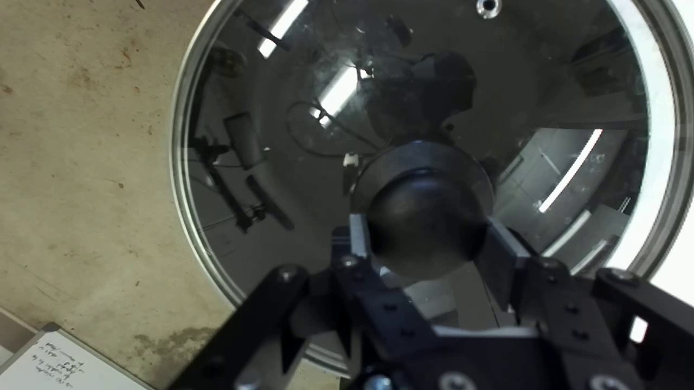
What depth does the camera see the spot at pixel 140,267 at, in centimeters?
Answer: 124.3 cm
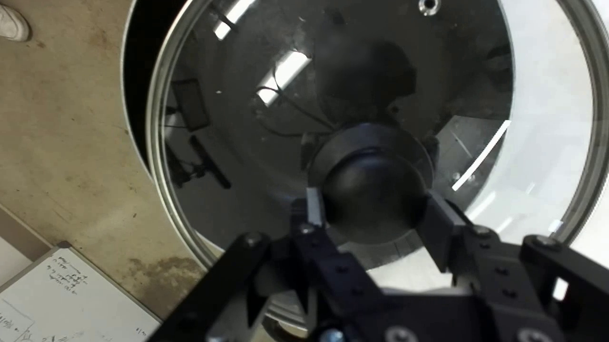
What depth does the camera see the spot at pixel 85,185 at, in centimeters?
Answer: 131.4 cm
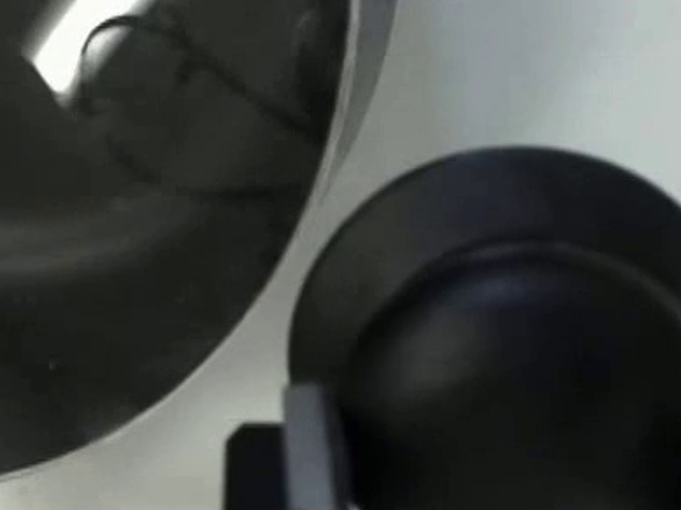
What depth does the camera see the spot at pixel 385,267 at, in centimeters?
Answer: 16.8 cm
